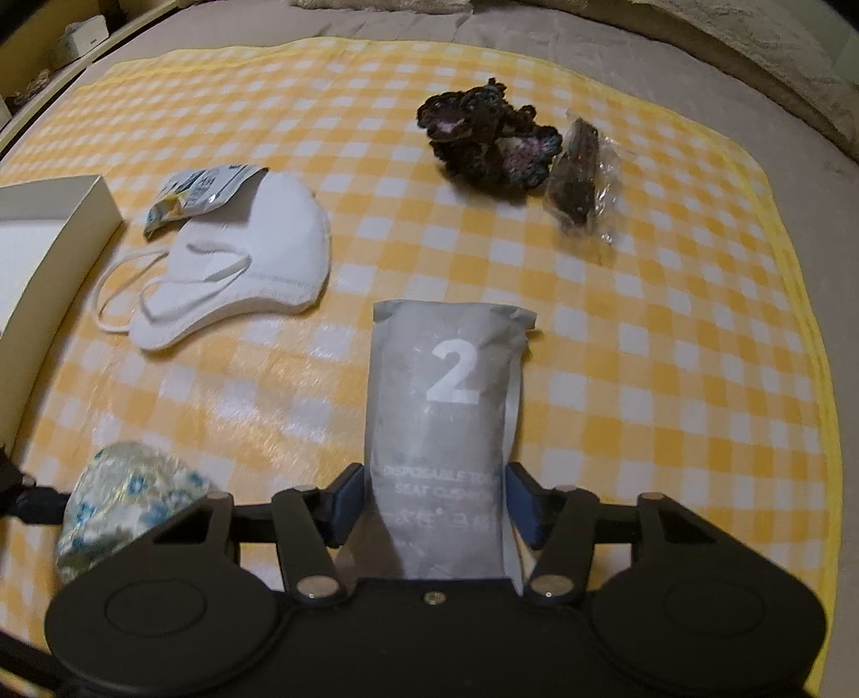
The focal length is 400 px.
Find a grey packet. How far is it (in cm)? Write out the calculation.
Pixel: (445, 408)
Opposite edges: (364, 438), (512, 446)
Size in pixels = √((512 − 364)² + (446 − 438)²) = 148 px
Real size ≈ 5.5 cm
Depth = focal length × real size ÷ size in pixels = 400 × 5.5 ÷ 148 = 14.9 cm
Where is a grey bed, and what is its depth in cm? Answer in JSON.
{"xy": [482, 32], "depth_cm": 37.5}
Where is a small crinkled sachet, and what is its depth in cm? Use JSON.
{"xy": [198, 193], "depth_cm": 20.9}
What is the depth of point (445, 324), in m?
0.154
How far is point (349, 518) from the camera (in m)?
0.111
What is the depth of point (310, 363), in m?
0.184
